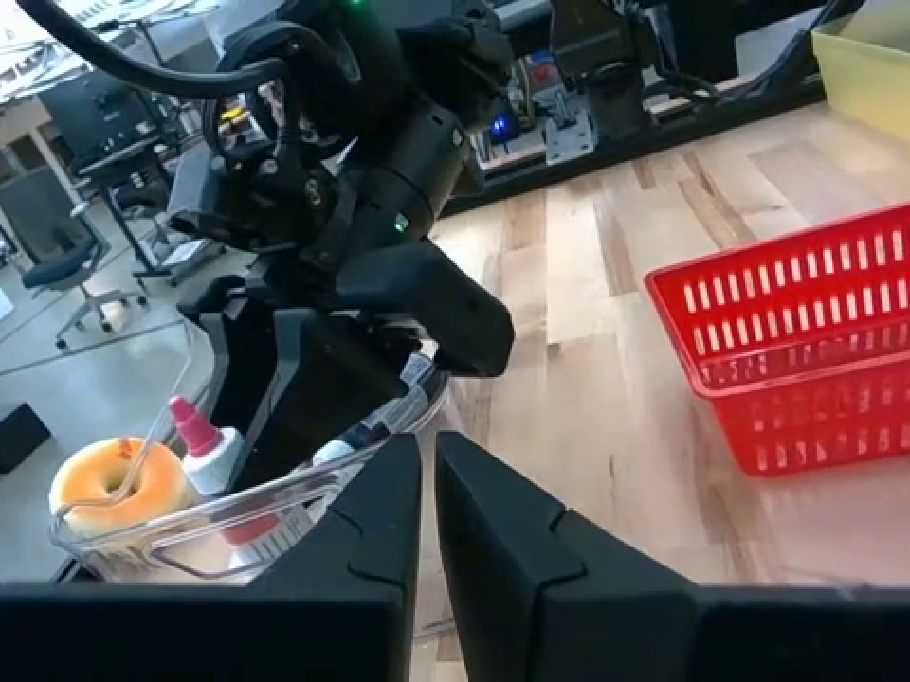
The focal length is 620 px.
What is the lateral distance, with direction, from the gripper tips to the pink cap near <200, 434>? No need to be exact.
left by 8 cm
In order to align with the container near <818, 319>, should the arm translate left or right?
right
how far forward along the approach axis is the pink cap near <200, 434> relative to the finger tips
No need to be exact.
about 11 cm
